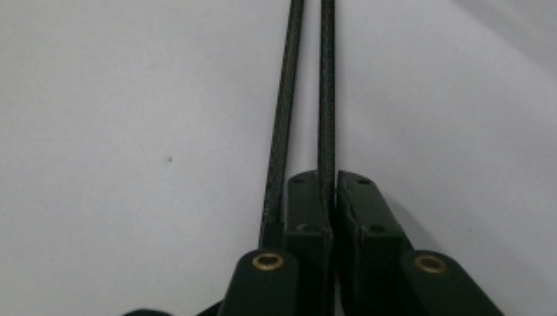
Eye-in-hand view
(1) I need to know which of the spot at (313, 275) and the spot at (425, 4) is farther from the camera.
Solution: spot at (425, 4)
